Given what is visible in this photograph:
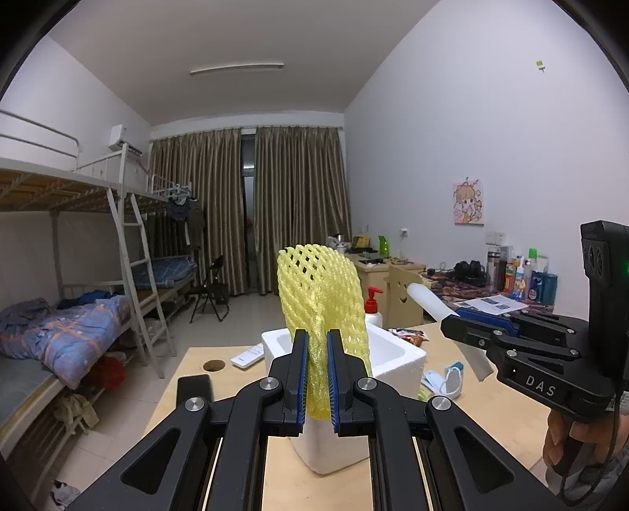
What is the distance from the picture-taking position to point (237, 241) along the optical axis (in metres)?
3.572

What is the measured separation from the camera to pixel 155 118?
2723 mm

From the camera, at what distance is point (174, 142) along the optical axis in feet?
10.102

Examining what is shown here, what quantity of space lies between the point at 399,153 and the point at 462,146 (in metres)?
0.928

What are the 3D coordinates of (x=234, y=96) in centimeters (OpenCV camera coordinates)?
(-121.2, -263.2, 275.2)

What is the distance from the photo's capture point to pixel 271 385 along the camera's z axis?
76 millimetres

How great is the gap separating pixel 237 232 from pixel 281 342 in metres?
3.476

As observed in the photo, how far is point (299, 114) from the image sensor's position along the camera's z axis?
343.1 centimetres

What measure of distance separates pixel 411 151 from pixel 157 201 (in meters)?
2.710

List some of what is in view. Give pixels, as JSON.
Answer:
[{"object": "yellow foam net", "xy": [322, 298]}]

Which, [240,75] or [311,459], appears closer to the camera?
[311,459]

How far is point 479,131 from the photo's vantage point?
110.5cm

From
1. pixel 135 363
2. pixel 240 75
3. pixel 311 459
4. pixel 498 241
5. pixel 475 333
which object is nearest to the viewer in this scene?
pixel 475 333

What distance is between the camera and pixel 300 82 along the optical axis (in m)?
2.565

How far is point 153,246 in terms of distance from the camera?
327.9cm

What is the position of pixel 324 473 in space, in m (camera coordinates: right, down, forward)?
(0.011, 0.271, 0.247)

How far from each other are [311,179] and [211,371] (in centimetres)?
355.7

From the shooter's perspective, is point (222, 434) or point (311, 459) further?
point (311, 459)
